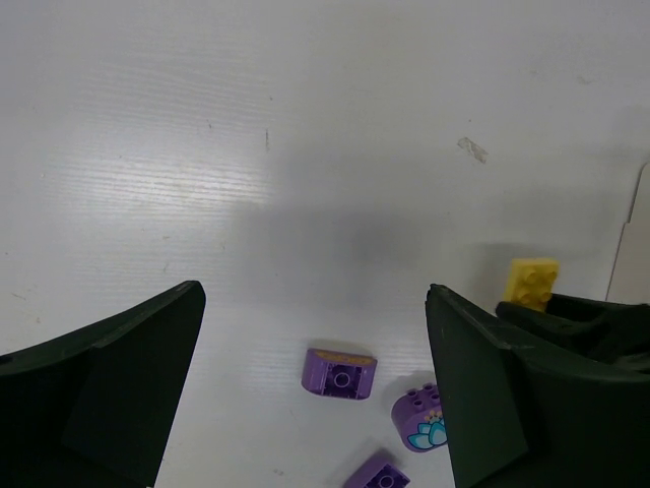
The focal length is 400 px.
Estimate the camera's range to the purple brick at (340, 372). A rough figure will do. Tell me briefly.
Roughly 13 inches.
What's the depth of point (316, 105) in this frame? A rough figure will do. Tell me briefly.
13 inches.
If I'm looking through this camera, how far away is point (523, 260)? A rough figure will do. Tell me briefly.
It's about 11 inches away.
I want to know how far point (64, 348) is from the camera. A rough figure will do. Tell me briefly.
It's 3 inches away.
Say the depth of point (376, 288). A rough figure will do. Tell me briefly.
The camera is 14 inches from point (376, 288).
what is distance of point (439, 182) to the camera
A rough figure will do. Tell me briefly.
About 13 inches from the camera.
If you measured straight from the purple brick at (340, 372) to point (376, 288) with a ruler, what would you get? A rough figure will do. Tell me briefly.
They're about 3 inches apart.
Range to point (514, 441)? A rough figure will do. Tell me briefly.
Close to 3 inches.
